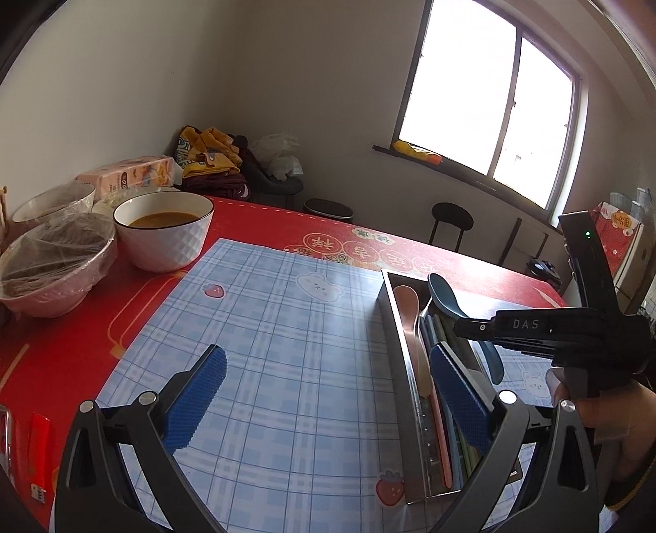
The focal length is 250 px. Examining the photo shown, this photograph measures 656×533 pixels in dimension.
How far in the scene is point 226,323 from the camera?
0.243 m

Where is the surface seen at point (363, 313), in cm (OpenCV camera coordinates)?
(4.7, 5.0, 31.2)

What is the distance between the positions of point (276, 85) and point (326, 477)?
1372 millimetres

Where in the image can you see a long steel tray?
(390,312)

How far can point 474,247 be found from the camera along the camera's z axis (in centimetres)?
135.5

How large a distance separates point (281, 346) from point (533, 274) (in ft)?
5.035

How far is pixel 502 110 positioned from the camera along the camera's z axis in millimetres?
1034

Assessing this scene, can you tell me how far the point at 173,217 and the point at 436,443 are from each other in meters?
0.437

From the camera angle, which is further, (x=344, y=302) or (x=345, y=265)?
(x=345, y=265)

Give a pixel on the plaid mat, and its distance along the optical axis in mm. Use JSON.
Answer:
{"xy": [287, 349], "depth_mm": 235}

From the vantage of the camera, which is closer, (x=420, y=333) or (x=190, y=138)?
(x=420, y=333)

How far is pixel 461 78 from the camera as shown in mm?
977

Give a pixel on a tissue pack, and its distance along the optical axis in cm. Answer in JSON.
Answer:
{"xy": [127, 176], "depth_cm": 40.4}

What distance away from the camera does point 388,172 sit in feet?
3.857

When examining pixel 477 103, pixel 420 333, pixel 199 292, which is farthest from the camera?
pixel 477 103

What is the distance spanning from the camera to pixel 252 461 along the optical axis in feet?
0.438

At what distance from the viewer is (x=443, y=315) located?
0.306 metres

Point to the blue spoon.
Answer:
(445, 295)

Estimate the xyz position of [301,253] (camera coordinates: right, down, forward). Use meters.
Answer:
(-0.040, -0.031, 0.409)

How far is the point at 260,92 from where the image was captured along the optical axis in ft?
3.229

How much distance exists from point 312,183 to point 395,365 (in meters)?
1.130
